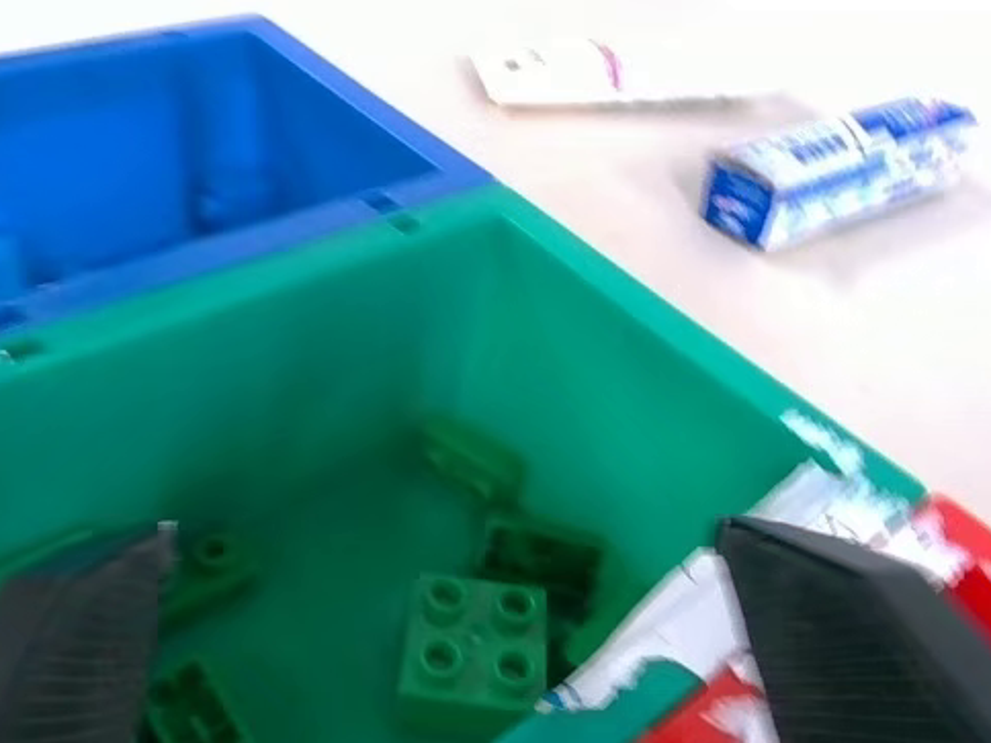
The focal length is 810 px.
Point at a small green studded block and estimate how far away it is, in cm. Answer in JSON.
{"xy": [476, 635], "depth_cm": 17.9}
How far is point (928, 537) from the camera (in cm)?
14.3
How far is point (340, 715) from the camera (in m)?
0.179
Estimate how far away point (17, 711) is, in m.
0.061
